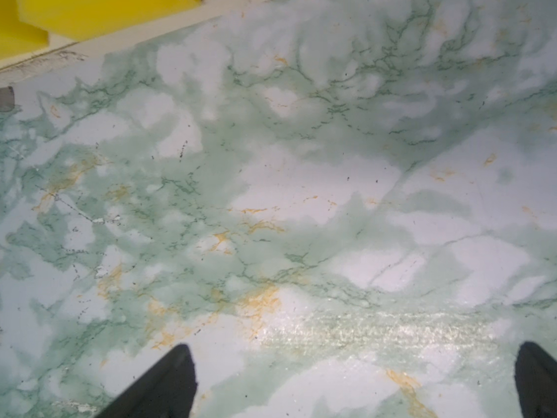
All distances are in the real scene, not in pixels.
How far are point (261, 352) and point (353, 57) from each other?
0.190 m

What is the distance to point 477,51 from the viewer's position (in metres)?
0.157

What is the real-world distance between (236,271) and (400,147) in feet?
0.441

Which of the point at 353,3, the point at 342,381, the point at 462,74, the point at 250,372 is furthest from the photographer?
the point at 250,372

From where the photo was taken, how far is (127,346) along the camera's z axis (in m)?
0.291

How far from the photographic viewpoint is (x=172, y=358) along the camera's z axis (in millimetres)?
96

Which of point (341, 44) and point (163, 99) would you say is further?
point (163, 99)

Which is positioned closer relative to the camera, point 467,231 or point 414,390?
point 467,231

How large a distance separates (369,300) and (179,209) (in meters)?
0.144

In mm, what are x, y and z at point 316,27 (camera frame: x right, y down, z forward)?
(24, -106, 196)

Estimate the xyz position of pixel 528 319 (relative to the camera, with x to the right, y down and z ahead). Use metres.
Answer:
(0.137, 0.058, 0.164)

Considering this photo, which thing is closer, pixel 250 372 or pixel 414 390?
pixel 414 390

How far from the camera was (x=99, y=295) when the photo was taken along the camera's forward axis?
0.297 metres

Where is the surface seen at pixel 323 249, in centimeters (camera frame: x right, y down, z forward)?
(3.1, 2.4, 21.3)

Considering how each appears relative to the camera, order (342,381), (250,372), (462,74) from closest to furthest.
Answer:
(462,74) < (342,381) < (250,372)

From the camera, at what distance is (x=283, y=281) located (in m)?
0.228

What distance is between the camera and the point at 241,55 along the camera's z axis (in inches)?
8.70

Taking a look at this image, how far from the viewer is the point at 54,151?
301mm

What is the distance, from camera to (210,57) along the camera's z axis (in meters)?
0.231

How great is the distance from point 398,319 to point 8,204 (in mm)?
321

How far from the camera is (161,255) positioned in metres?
0.268

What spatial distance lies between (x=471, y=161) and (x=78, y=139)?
0.932 ft

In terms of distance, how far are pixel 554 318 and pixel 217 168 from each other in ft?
0.724
